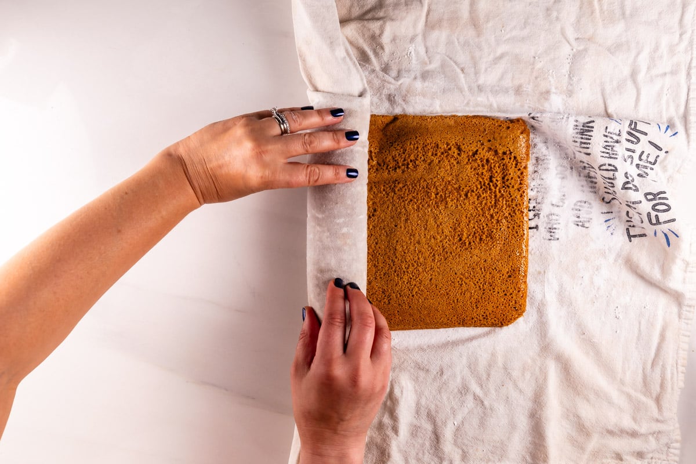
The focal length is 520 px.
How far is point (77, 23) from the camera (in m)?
0.556
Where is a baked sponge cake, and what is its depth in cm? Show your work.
Location: (446, 221)
Opposite edges: (445, 117), (449, 325)
Size in pixels = √((449 − 445)² + (325 − 117)²) = 208 px
Physical size ≈ 20.5 cm
Distance = focal length × physical size / size in pixels = 520 × 20.5 / 208 = 51.2 cm
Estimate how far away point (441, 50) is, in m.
0.525
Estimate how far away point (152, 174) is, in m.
0.447
